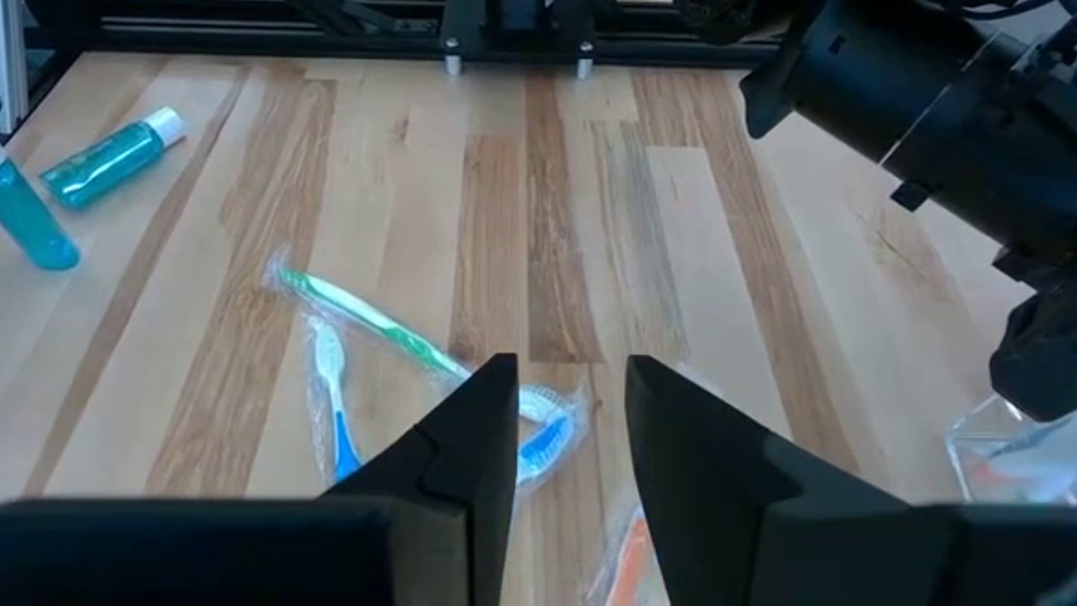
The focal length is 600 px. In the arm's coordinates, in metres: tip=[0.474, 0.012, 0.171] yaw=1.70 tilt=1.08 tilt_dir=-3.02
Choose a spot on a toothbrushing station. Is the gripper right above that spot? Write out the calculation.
Toothbrushing station: at (1031, 444)
Going straight down, the gripper lands: below the picture
Error right in the picture ≈ 0.236 m
Error up in the picture ≈ 0.067 m
Picture right, in the arm's axes = (cos(yaw), sin(yaw)) = (cos(1.70), sin(1.70)) = (-0.129, 0.992)
Picture up, in the arm's axes = (-sin(yaw), cos(yaw)) = (-0.992, -0.129)
Move = error right × picture right + error up × picture up = 0.236 × (-0.129, 0.992) + 0.067 × (-0.992, -0.129) = (-0.097, 0.225) m
Goal = tip + move = (0.474, 0.012) + (-0.097, 0.225) = (0.377, 0.237) m
Distance to move = √((-0.097)² + 0.225²) = 0.245 m
Lined up (within 0.02 m)? 0.245 ≥ 0.02, so no
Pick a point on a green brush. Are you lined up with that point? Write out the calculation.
Green brush: at (368, 318)
Going straight down, the gripper lands: below the picture
Error right in the picture ≈ -0.087 m
Error up in the picture ≈ 0.139 m
Picture right, in the arm's axes = (cos(yaw), sin(yaw)) = (cos(1.70), sin(1.70)) = (-0.129, 0.992)
Picture up, in the arm's axes = (-sin(yaw), cos(yaw)) = (-0.992, -0.129)
Move = error right × picture right + error up × picture up = -0.087 × (-0.129, 0.992) + 0.139 × (-0.992, -0.129) = (-0.127, -0.104) m
Goal = tip + move = (0.474, 0.012) + (-0.127, -0.104) = (0.347, -0.092) m
Distance to move = √((-0.127)² + (-0.104)²) = 0.164 m
Lined up (within 0.02 m)? 0.164 ≥ 0.02, so no
